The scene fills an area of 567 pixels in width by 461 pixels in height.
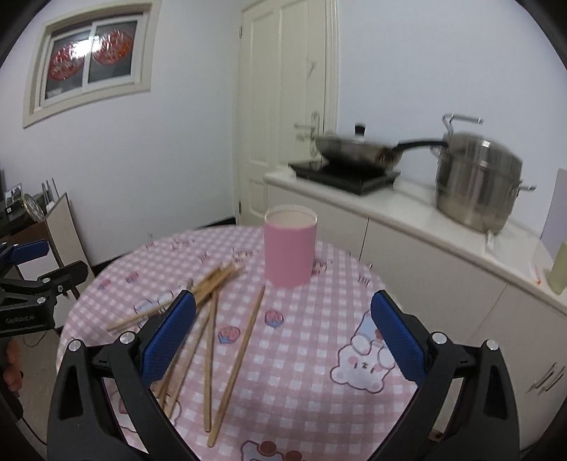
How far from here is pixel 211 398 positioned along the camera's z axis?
0.18 m

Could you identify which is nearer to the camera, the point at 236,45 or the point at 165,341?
the point at 165,341

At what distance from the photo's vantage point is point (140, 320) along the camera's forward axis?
0.845 feet

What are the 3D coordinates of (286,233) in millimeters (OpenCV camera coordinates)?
(6, 3, 301)

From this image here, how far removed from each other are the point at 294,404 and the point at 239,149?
1.75m

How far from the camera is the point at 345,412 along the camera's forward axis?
163 millimetres

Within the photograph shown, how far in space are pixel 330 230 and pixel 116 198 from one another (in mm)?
1477

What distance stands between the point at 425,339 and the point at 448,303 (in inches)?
18.33

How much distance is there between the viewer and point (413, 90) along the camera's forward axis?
64.2 centimetres

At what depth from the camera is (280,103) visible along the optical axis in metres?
1.20

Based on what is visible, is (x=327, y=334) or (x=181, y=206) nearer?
(x=327, y=334)

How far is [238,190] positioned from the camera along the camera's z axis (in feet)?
6.04

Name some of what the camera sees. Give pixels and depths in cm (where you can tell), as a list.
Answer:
- steel steamer pot (476,184)
- white counter (425,227): 41.6 cm
- lidded wok (354,149): 58.5 cm
- table (319,372): 21.3 cm
- pink cup (288,248): 31.2 cm
- chopsticks (212,319): 28.0 cm

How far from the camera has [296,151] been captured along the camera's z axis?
4.062 ft

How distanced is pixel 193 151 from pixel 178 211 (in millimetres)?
491

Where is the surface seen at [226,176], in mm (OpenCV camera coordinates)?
(-477, -470, 1799)

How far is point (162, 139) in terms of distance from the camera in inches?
51.77

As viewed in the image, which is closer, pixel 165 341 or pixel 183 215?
pixel 165 341
